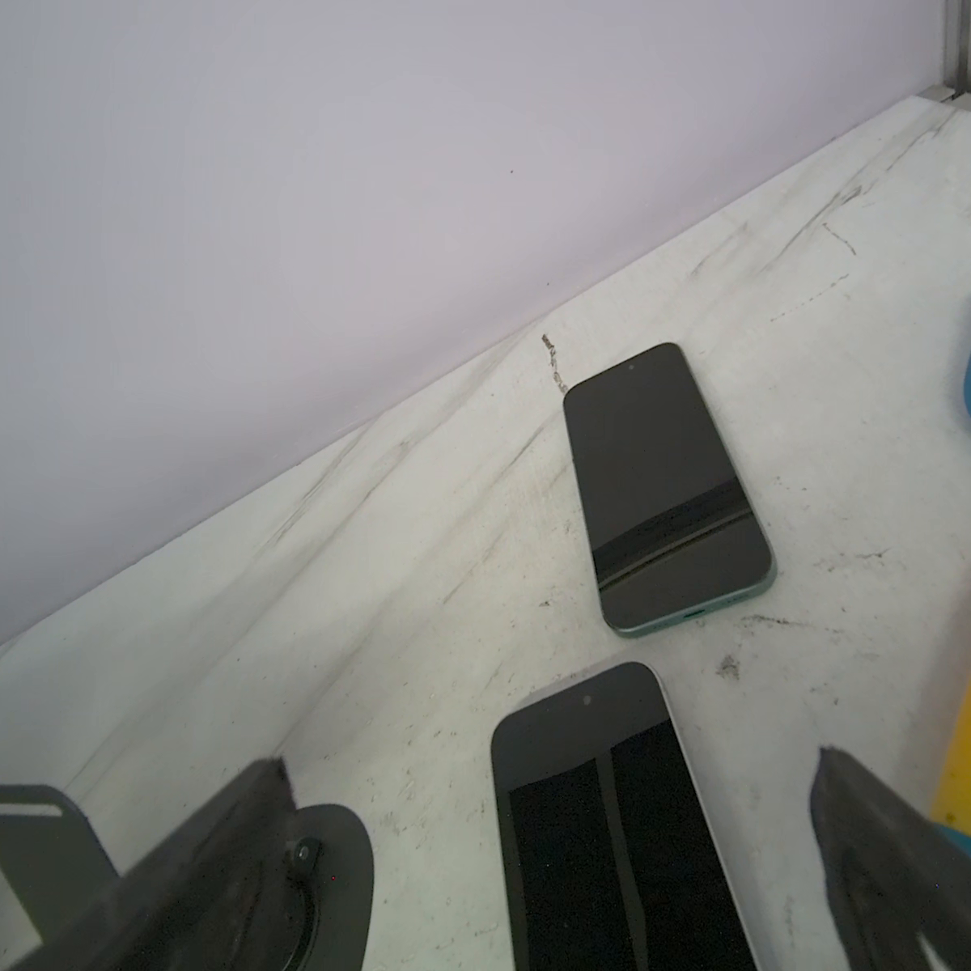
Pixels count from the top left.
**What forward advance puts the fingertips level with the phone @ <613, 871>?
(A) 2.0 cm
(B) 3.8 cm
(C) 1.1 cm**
B

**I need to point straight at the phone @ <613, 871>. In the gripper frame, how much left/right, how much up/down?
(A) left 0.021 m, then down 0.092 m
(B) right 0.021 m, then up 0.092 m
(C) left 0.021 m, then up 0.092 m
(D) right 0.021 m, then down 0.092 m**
D

